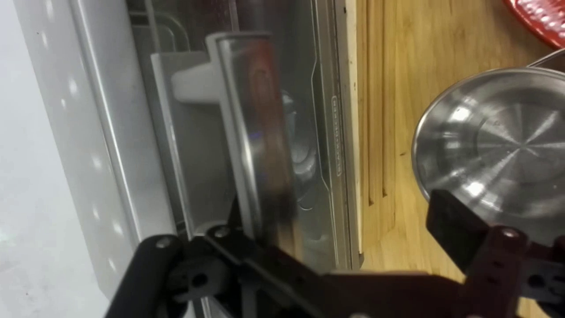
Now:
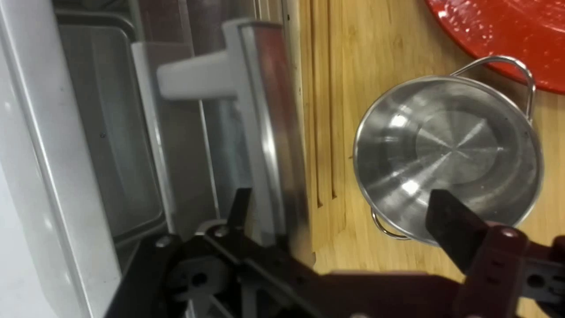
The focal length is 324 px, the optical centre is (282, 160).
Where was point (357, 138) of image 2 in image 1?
[417, 133]
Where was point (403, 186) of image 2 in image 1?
[464, 186]
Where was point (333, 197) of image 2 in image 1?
[384, 195]
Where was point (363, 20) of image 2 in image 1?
[421, 11]
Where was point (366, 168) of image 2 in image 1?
[424, 166]
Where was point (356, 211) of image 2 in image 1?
[407, 210]
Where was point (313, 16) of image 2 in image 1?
[368, 9]
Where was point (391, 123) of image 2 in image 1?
[450, 119]
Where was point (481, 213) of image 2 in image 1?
[555, 214]
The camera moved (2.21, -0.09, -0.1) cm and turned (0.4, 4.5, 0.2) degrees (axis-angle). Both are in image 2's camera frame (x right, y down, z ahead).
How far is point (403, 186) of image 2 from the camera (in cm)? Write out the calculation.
In image 1: (464, 186)
Lens distortion: small
Without the rotation = (464, 186) rotated by (-0.4, -4.5, -0.2) degrees = (432, 187)
Parallax in x = 432 - 403 = 29 px
Pixels from centre = 432 - 282 = 150 px
Depth = (focal length * move right - pixels from centre * move ahead) / parallax = (324 * 2.21 - 150 * (-0.1)) / 29 = (716.04 - (-15)) / 29 = 731.04 / 29 = 25.2 cm
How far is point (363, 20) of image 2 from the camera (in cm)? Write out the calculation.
In image 1: (421, 11)
Lens distortion: small
Without the rotation = (421, 11) rotated by (-0.4, -4.5, -0.2) degrees = (391, 18)
Parallax in x = 391 - 363 = 28 px
Pixels from centre = 391 - 282 = 109 px
Depth = (focal length * move right - pixels from centre * move ahead) / parallax = (324 * 2.21 - 109 * (-0.1)) / 28 = (716.04 - (-10.9)) / 28 = 726.94 / 28 = 26.0 cm
